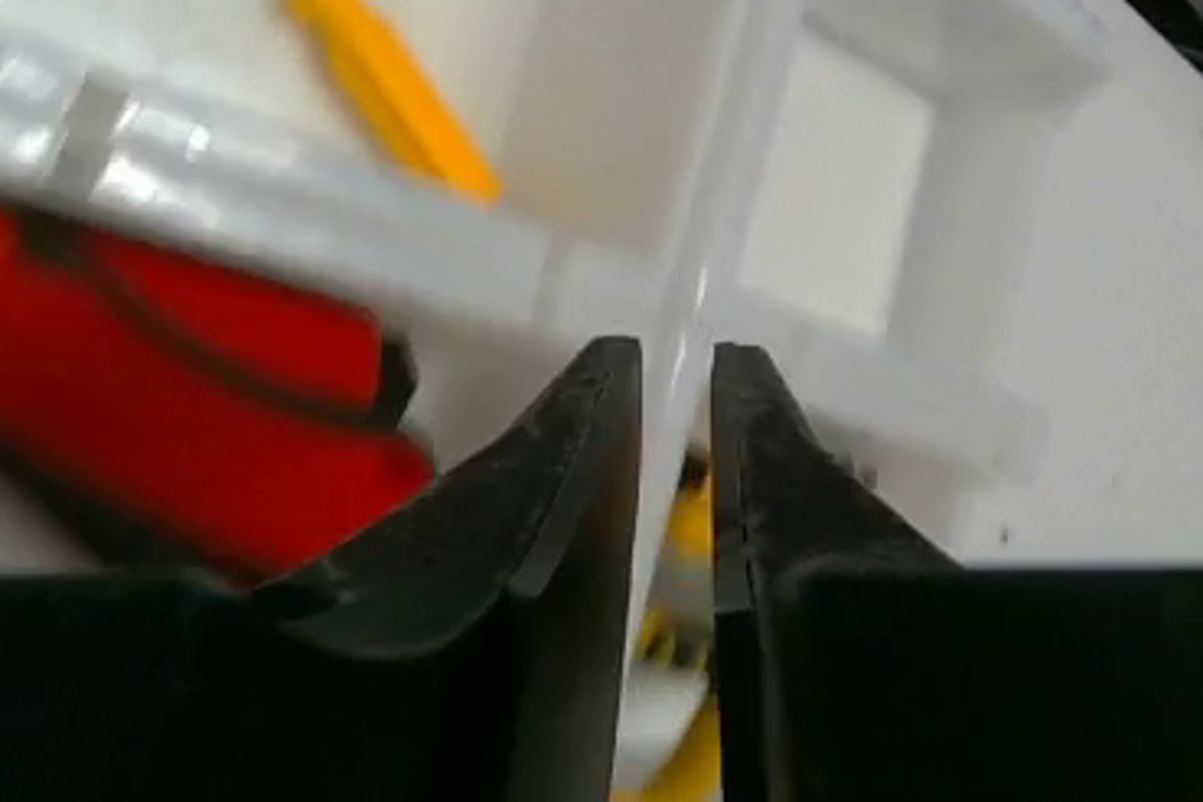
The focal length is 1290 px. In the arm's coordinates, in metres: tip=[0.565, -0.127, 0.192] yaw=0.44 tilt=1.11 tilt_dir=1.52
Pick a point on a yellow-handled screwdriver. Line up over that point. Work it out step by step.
Yellow-handled screwdriver: at (366, 53)
Going straight down, the gripper lands at: (239, 325)
Error right in the image ~ 0.042 m
Error up in the image ~ 0.059 m
Image right, in the arm's axes = (cos(yaw), sin(yaw)) = (cos(0.44), sin(0.44)) = (0.905, 0.426)
Image up, in the arm's axes = (-sin(yaw), cos(yaw)) = (-0.426, 0.905)
Move = error right * image right + error up * image up = 0.042 * (0.905, 0.426) + 0.059 * (-0.426, 0.905) = (0.013, 0.071) m
New position = tip + move = (0.565, -0.127) + (0.013, 0.071) = (0.578, -0.056) m
Length of the move = sqrt(0.013**2 + 0.071**2) = 0.072 m
Lined up before the move (within 0.02 m)? 0.072 >= 0.02, so no
